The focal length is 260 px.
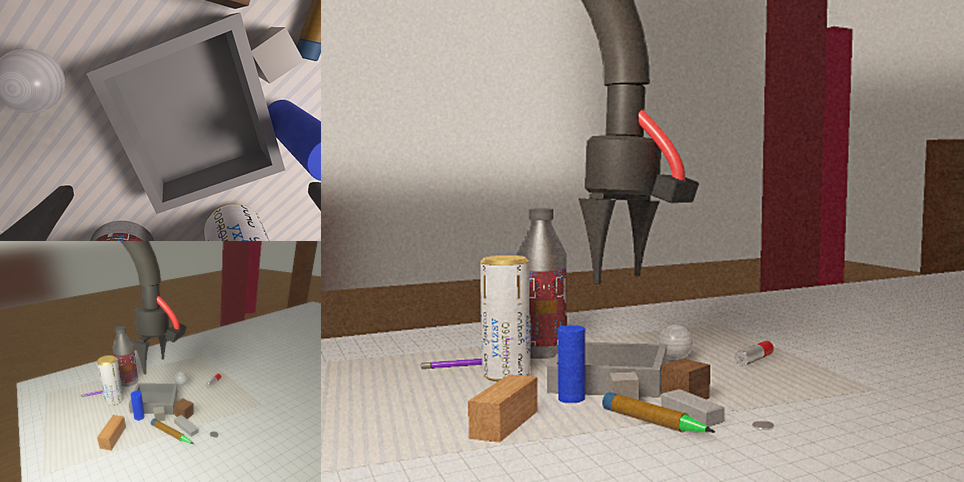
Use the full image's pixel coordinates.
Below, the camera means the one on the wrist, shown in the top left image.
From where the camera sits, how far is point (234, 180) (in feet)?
0.637

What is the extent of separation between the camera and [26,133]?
0.724 ft

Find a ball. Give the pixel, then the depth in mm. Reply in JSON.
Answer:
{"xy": [28, 81], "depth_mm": 164}

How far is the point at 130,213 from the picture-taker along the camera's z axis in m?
0.244

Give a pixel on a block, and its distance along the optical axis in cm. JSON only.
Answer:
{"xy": [274, 54], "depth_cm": 16.4}

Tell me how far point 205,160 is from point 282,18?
12.4 cm

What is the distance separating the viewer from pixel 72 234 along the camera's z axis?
0.254m

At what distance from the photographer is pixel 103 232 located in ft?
0.782

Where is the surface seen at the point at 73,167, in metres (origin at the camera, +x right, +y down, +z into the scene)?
(-0.073, 0.040, 0.230)

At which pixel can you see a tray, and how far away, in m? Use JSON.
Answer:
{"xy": [191, 113], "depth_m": 0.205}

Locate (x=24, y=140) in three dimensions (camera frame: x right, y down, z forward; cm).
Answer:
(-10.9, 1.6, 22.3)

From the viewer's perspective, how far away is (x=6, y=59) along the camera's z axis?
166 mm

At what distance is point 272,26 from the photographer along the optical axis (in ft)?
0.599

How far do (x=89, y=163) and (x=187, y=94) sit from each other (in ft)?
0.332

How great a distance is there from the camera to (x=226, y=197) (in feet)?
0.768

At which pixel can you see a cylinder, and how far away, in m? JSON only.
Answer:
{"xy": [312, 142], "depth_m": 0.138}
